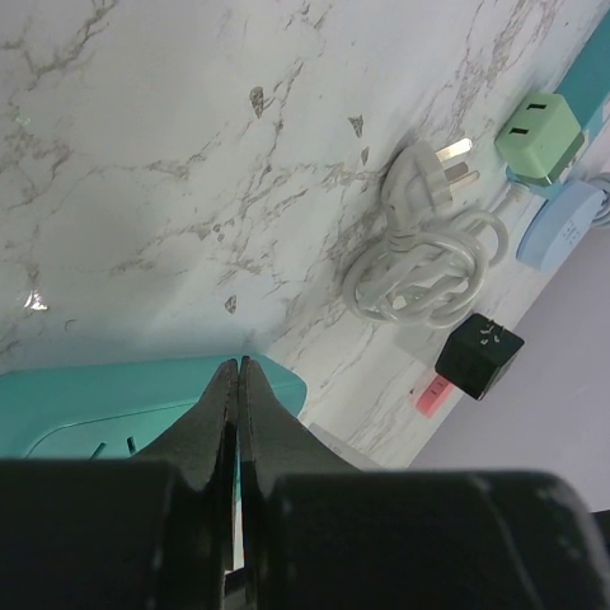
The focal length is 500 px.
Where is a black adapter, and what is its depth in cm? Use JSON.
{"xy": [481, 350], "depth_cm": 51.3}
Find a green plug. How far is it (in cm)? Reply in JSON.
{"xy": [539, 140], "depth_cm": 30.4}
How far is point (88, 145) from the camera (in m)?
0.129
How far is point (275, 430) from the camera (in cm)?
9.0
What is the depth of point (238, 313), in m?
0.223
